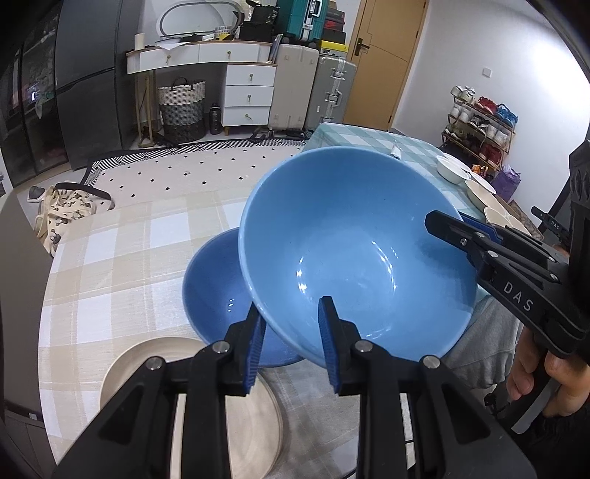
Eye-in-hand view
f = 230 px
far object the beige checked table @ x=122, y=251 vs the beige plate @ x=126, y=367: beige checked table
deeper object, the large blue bowl @ x=354, y=251 vs pixel x=344, y=55: pixel x=344, y=55
distant one of pixel x=285, y=91, pixel x=329, y=361: pixel x=285, y=91
pixel x=154, y=203 range from camera (cm): 40
pixel x=374, y=108 camera depth (cm): 221
pixel x=431, y=259 depth value (cm): 16
pixel x=343, y=262 depth from viewpoint (cm): 19
